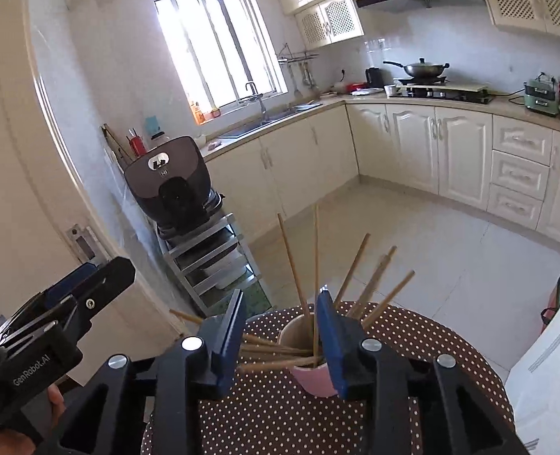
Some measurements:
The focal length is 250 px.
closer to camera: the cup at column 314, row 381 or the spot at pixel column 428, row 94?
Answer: The cup at column 314, row 381 sits closer.
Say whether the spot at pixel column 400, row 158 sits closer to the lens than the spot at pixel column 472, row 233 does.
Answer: no
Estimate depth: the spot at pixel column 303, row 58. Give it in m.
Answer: It's roughly 2.10 metres from the lens.
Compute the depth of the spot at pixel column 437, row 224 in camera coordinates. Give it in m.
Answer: Looks like 1.44 metres.
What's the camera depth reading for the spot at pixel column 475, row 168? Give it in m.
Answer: Estimated at 1.22 metres.
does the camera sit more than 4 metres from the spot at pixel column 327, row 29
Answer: no
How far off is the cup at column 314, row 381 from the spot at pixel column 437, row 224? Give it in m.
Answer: It comes to 1.56 metres.
